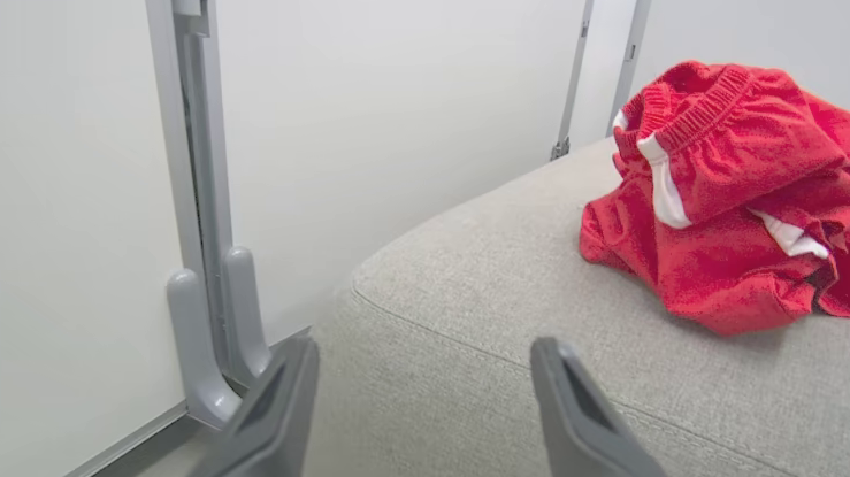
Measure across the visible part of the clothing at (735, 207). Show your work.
Physical size ≈ 15.7 cm
Edges: (718, 333), (755, 67)
Size in pixels = √((755 - 718)² + (333 - 67)²) = 269 px
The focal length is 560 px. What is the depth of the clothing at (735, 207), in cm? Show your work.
Depth = focal length × physical size / size in pixels = 560 × 15.7 / 269 = 32.7 cm
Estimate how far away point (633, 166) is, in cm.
38.1
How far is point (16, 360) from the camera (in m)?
0.475
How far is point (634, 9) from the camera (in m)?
1.329
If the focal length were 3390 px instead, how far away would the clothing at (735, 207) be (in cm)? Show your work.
Depth = focal length × physical size / size in pixels = 3390 × 15.7 / 269 = 197.9 cm
